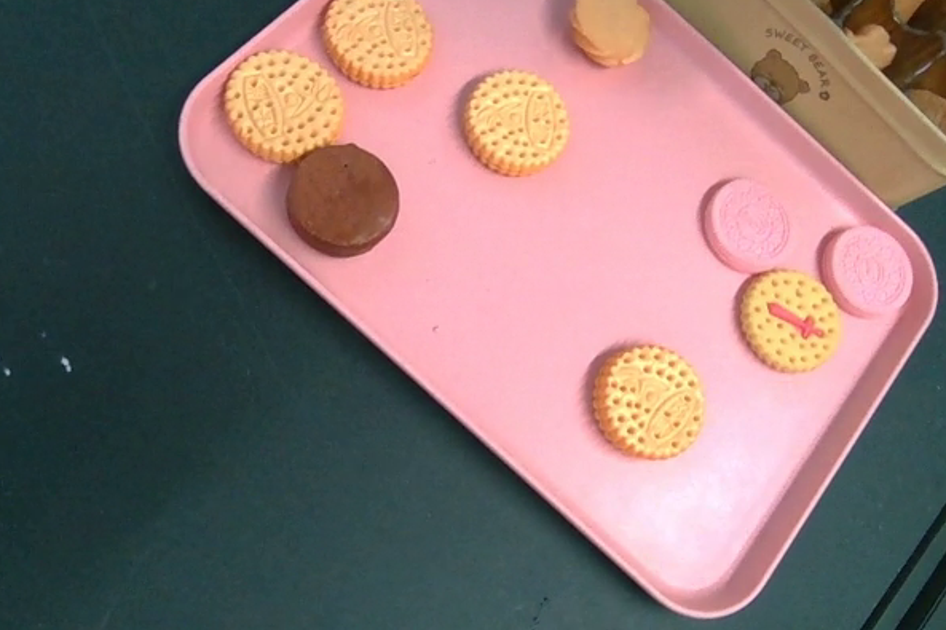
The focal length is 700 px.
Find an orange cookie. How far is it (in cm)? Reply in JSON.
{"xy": [645, 388], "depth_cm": 28.7}
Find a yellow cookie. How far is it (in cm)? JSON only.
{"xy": [284, 99], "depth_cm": 28.3}
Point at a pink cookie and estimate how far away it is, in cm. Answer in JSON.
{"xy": [867, 267], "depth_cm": 32.5}
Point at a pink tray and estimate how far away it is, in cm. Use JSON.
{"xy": [551, 267], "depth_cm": 30.2}
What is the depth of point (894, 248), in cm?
33.0
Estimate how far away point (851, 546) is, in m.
0.305
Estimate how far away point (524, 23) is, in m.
0.323
